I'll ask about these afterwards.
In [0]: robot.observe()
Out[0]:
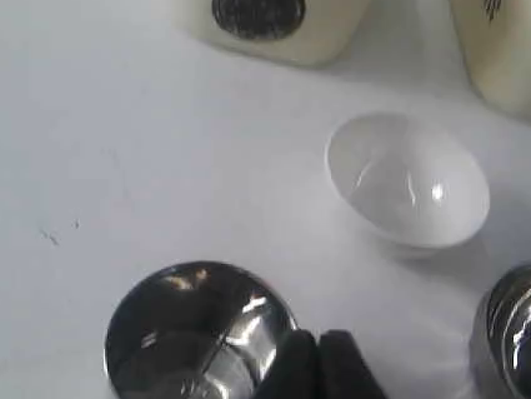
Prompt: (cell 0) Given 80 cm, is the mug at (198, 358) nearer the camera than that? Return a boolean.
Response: True

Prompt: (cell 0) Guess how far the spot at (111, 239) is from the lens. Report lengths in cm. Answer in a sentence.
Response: It's 37.4 cm away.

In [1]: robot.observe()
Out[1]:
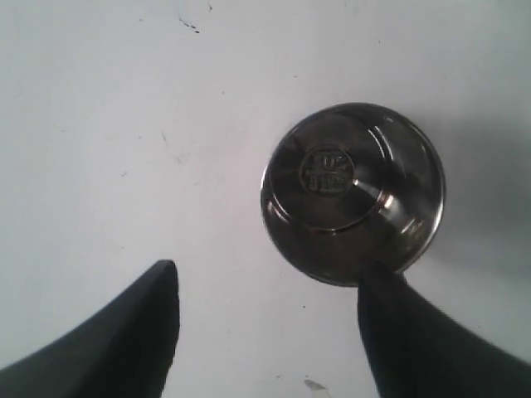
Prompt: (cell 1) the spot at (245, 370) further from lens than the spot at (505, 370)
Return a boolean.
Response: True

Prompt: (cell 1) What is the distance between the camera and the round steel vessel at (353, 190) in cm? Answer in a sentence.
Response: It's roughly 25.2 cm from the lens.

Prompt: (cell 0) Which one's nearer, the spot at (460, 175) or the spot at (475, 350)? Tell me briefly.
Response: The spot at (475, 350), I think.

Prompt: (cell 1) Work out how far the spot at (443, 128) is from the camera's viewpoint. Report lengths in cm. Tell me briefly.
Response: Approximately 26.1 cm.

